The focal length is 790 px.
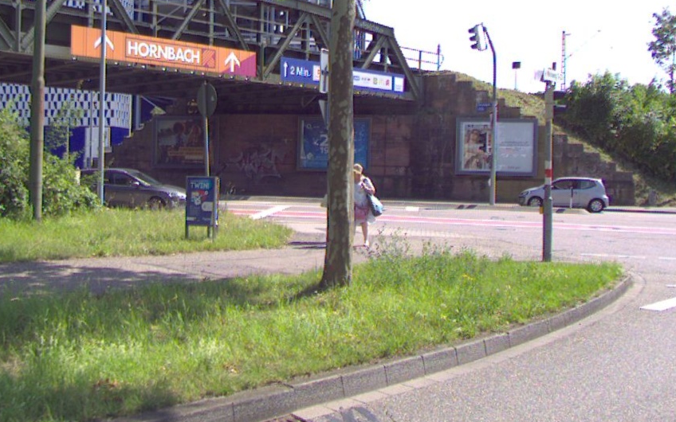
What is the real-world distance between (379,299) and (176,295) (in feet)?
7.18

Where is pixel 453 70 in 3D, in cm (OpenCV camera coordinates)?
(583, -702, 4248)

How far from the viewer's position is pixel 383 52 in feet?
134

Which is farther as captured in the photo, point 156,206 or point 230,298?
point 156,206

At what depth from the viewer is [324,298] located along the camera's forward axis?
8.29 metres

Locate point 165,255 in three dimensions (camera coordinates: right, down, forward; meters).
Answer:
(-2.75, 0.69, 12.45)

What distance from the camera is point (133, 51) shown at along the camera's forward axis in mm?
28491

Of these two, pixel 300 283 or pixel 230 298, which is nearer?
pixel 230 298

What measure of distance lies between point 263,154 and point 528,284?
3430cm

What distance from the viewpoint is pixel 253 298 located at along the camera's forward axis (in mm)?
8516

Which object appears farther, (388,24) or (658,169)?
(658,169)

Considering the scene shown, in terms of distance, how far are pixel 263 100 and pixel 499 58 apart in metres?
14.8

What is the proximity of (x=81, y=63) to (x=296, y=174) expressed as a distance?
14643mm

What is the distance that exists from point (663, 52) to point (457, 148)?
19.6 m

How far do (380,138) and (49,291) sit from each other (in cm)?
3549

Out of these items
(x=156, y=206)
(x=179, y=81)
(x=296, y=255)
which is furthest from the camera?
(x=179, y=81)

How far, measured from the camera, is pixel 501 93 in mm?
42487

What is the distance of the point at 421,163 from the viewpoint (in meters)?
42.5

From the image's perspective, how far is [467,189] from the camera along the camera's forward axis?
42.3 meters

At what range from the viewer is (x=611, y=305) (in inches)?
407

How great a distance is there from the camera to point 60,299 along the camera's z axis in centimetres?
776

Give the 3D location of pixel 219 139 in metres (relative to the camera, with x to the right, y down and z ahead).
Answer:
(-6.58, -3.82, 43.45)

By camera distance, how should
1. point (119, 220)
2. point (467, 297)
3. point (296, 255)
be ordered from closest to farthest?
point (467, 297)
point (296, 255)
point (119, 220)
